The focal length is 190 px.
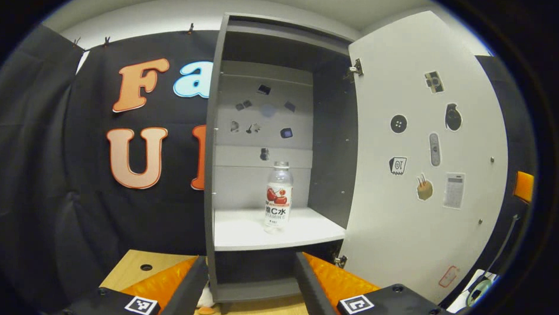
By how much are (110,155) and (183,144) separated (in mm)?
393

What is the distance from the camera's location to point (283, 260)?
603 mm

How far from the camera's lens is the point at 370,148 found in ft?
1.38

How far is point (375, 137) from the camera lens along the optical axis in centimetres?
40.7

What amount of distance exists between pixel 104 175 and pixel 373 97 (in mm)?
1123

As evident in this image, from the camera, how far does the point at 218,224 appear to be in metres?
0.48

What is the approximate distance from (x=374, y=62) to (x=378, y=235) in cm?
46.1

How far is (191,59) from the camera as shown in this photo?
30.73 inches

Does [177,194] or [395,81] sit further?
[177,194]

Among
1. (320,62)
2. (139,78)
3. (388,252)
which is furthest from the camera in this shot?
(139,78)

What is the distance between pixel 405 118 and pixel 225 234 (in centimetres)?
50.5

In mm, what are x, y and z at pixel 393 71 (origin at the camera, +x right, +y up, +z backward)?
(264, 224, -328)

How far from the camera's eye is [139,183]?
691 mm

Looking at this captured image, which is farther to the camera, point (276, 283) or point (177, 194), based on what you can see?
point (177, 194)

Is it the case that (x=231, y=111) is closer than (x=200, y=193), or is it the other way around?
(x=231, y=111)

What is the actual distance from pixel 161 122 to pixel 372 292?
0.92m

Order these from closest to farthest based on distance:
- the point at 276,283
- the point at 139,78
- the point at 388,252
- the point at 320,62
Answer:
the point at 388,252, the point at 276,283, the point at 320,62, the point at 139,78

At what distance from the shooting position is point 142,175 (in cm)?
69.7

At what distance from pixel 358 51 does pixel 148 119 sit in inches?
34.56

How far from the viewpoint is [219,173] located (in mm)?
634

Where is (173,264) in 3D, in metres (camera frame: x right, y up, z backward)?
(-0.470, -0.552, -0.643)

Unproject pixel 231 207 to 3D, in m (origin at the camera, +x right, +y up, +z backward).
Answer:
(-0.171, -0.205, -0.652)

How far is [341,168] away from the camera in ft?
1.80
